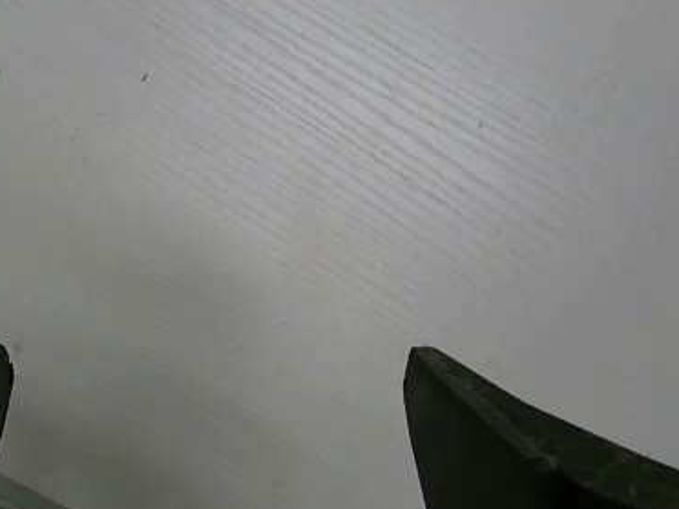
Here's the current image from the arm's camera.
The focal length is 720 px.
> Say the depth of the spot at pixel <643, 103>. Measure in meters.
0.306
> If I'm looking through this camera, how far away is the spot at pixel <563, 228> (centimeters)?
30.0
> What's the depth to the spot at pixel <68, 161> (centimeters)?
25.9
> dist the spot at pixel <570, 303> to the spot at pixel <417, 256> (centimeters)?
6.6
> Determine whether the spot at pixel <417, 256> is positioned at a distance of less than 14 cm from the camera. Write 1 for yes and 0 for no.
0
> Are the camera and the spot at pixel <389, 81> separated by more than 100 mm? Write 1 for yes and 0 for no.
1
